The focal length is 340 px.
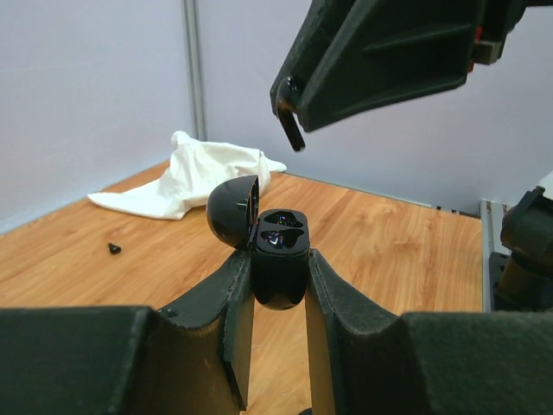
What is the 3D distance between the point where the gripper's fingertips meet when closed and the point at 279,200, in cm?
53.2

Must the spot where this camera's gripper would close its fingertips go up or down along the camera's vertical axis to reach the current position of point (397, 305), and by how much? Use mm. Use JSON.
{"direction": "down", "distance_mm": 105}

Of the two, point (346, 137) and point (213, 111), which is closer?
point (346, 137)

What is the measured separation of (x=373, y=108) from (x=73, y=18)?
26.29 inches

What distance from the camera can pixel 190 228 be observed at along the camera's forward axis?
58.0cm

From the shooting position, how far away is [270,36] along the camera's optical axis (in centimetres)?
75.9

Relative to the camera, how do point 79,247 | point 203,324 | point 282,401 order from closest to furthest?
1. point 203,324
2. point 282,401
3. point 79,247

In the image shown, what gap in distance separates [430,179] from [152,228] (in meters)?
0.580

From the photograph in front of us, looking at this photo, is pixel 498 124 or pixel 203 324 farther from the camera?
pixel 498 124

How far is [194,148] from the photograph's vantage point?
24.93 inches

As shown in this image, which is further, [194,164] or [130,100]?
[130,100]

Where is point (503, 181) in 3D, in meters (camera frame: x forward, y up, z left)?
(0.676, 0.058, -0.448)

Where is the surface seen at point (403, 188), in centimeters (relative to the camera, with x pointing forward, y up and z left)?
(77.5, 5.0, -27.9)

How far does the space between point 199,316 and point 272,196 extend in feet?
2.037

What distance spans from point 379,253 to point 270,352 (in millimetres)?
249

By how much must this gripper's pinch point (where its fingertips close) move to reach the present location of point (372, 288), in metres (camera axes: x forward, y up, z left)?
(0.315, -0.089, -0.126)

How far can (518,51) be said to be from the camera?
576 mm

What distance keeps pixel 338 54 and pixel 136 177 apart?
72.3 cm

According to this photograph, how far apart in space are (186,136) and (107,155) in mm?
182

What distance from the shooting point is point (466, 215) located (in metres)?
0.690

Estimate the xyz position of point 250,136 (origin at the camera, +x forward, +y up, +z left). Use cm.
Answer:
(90.2, 19.8, 8.5)

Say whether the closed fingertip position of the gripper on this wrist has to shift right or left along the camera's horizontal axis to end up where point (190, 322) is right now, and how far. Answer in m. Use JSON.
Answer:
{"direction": "left", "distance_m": 0.017}

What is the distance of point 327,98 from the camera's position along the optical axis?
13.1 centimetres

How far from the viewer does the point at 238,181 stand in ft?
0.418

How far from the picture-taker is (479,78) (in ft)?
2.022

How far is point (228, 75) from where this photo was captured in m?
0.850

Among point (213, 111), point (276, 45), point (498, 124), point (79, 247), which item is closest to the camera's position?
point (79, 247)
